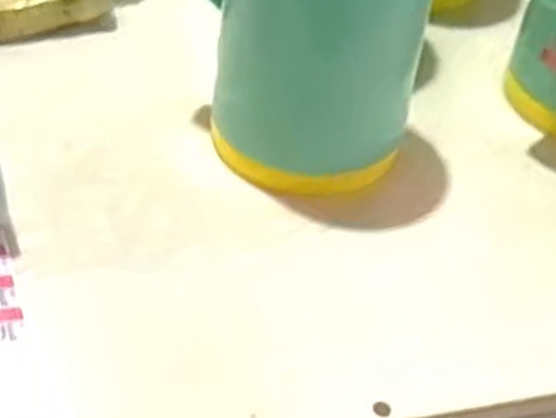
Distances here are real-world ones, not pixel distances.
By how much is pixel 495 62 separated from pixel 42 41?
0.360 metres

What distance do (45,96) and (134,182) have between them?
12.9 centimetres

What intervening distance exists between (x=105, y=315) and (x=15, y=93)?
0.236m

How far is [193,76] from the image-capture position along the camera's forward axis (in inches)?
27.63

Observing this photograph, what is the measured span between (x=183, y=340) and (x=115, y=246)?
0.083 meters

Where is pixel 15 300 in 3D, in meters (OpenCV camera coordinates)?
(-0.152, 0.053, 0.511)

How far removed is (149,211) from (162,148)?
65 millimetres

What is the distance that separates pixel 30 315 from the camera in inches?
19.88

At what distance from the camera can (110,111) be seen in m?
0.662

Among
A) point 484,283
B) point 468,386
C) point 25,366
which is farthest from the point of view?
point 484,283

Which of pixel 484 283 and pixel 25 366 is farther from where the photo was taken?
pixel 484 283

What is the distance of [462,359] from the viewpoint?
0.545 m

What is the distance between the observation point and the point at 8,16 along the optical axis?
2.286 feet

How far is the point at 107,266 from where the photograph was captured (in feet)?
1.773

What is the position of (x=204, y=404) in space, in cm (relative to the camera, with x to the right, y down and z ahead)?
(-3.9, 10.3, 47.7)

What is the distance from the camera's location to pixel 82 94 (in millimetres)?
674

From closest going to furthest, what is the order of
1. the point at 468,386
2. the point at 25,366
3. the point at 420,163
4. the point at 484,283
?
the point at 25,366
the point at 468,386
the point at 484,283
the point at 420,163

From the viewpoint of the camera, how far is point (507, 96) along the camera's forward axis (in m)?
0.700

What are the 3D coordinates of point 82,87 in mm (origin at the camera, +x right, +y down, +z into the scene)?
(-150, -93, 681)

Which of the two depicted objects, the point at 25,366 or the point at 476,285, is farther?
the point at 476,285

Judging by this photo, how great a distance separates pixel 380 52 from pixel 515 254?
15.5cm

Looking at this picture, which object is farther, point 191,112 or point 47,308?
point 191,112

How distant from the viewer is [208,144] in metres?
0.628
